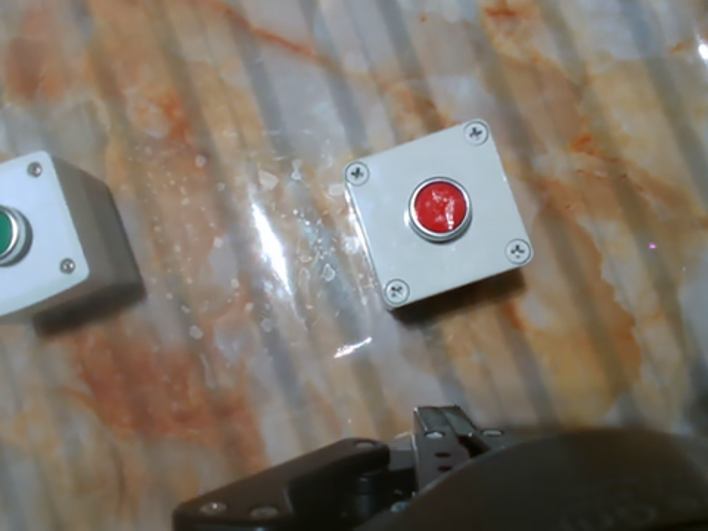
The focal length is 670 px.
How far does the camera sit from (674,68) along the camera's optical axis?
0.41 meters

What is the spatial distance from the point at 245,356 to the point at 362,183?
141 mm

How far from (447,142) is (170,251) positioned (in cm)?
18.6

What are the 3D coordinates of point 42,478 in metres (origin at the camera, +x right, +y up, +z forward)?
(-0.188, -0.128, 0.396)

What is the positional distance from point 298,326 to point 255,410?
5.6cm

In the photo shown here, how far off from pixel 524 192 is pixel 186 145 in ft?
0.69

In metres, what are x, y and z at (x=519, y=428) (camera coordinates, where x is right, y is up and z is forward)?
(0.097, -0.095, 0.395)

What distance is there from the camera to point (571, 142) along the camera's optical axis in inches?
16.04

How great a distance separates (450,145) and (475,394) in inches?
6.09

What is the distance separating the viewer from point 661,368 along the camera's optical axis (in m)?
0.40

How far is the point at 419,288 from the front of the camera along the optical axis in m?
0.32

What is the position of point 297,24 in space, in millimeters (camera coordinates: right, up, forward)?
(-35, 150, 416)

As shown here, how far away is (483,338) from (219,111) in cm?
21.3

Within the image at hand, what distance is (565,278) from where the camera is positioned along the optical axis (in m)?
0.40

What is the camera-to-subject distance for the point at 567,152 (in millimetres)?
407

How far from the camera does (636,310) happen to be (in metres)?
0.40

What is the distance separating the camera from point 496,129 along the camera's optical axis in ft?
1.34

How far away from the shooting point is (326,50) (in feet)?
1.36
